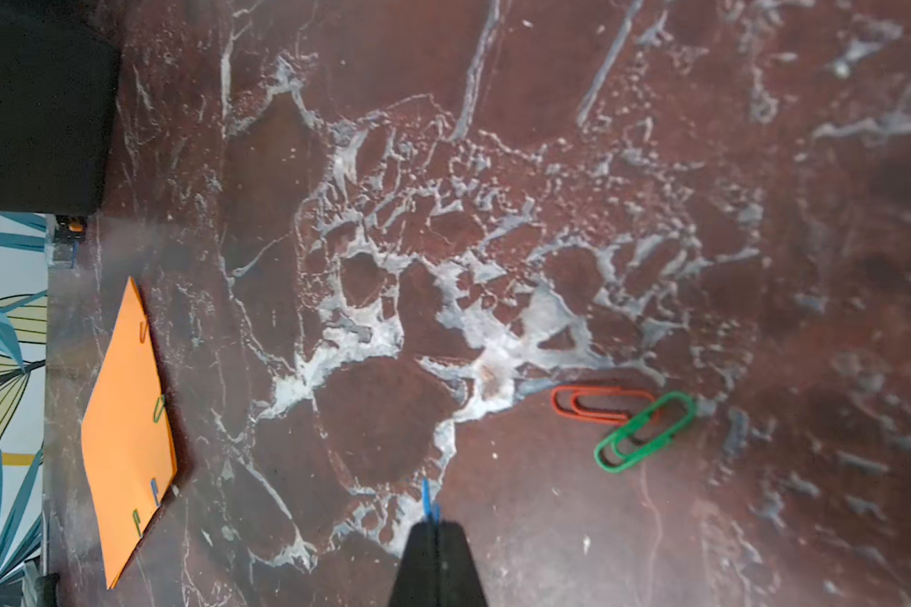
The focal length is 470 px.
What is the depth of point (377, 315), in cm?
17.8
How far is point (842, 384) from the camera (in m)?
0.090
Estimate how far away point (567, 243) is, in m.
0.127
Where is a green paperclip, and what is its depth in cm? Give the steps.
Position in the image: (635, 423)
Endpoints: (600, 467), (692, 400)
Apparent size = √((692 − 600)² + (467 − 400)²) = 114 px
Real size ≈ 2.8 cm
Distance = focal length × real size / apparent size = 470 × 2.8 / 114 = 11.5 cm
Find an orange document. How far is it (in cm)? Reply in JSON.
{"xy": [127, 429], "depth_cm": 36.1}
